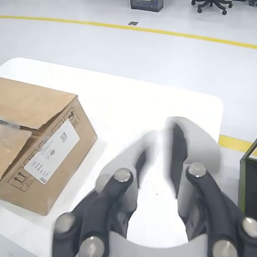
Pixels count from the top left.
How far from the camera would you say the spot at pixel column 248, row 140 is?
1104 mm.
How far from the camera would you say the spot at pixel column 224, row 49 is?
1838 mm.
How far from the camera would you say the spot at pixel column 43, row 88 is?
459 mm.
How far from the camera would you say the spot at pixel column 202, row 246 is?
55 mm.
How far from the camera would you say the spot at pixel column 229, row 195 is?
906 mm.
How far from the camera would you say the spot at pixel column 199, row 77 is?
1595 mm.
